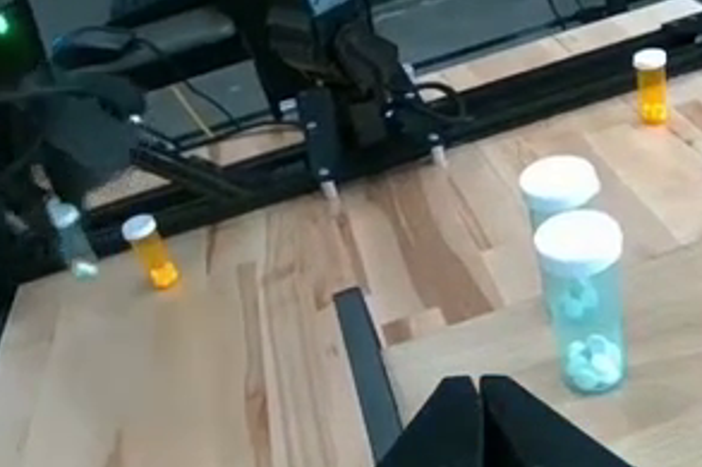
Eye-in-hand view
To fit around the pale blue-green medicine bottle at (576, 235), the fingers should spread 2 cm.
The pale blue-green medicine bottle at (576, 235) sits 24 cm from the camera.
